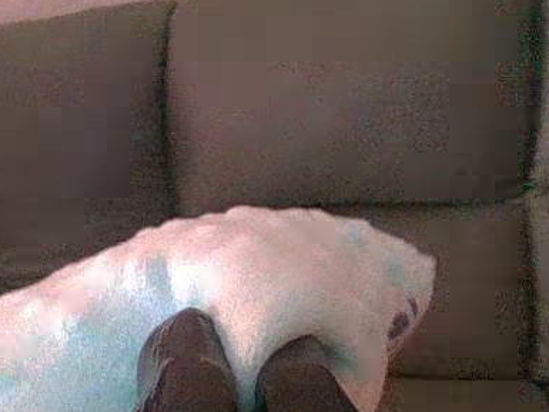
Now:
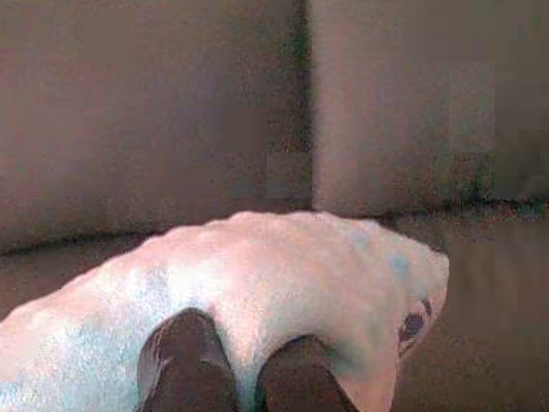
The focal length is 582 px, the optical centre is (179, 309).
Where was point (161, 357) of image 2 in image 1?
on the gripper
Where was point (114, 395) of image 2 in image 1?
moved
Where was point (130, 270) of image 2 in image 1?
moved
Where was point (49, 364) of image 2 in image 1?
moved
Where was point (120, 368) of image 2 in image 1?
moved
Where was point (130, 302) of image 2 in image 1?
moved
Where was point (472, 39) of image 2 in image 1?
out of view
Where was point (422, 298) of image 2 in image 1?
moved
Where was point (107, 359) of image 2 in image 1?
moved
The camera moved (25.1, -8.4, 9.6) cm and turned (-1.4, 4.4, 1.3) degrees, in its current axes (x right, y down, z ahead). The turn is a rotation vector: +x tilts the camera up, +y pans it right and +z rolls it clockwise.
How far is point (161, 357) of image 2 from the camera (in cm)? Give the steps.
Same point in image 1: it moves with the camera, so can't triangulate
Depth by eye: about 8.4 cm
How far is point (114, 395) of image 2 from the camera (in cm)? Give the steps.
Same point in image 1: it moved, so can't triangulate
Depth by eye: about 10.5 cm
